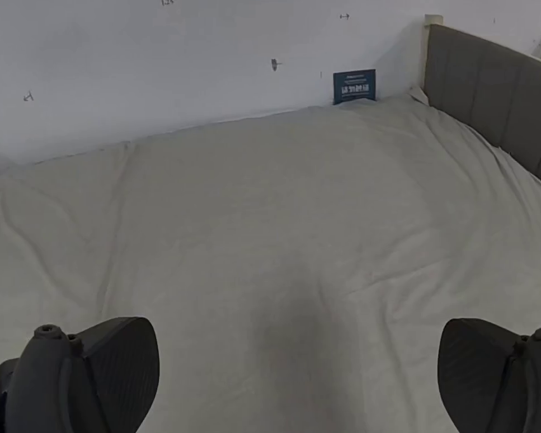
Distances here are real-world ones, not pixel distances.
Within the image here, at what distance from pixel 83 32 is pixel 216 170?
2.358 ft

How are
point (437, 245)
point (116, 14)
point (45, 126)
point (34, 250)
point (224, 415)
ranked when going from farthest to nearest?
1. point (45, 126)
2. point (116, 14)
3. point (34, 250)
4. point (437, 245)
5. point (224, 415)

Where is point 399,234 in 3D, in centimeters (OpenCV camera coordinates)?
(25.5, 4.0, 59.9)

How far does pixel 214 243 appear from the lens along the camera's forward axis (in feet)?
2.138

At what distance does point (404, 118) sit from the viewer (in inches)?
38.03

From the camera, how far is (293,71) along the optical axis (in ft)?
3.556

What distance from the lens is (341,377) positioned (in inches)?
16.75

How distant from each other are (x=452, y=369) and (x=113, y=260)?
0.679 m

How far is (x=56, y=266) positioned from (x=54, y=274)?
0.084 feet

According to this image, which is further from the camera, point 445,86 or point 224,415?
point 445,86

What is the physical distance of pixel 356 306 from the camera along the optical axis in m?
0.505

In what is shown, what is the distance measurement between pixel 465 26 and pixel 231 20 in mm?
981

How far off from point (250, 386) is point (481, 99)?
0.935m

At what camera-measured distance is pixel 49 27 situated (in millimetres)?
823

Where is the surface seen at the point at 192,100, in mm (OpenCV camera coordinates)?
(-296, -421, 1099)

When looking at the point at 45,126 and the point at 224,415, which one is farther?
the point at 45,126

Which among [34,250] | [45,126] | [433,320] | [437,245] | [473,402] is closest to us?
[473,402]

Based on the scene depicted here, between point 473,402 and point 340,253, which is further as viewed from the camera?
point 340,253

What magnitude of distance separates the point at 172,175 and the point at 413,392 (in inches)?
30.14

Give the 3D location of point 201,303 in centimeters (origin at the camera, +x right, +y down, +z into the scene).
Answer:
(-12.2, 15.5, 54.6)

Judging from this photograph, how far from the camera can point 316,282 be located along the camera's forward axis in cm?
55.4

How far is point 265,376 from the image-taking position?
0.442 metres

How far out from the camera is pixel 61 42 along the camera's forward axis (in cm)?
86.7
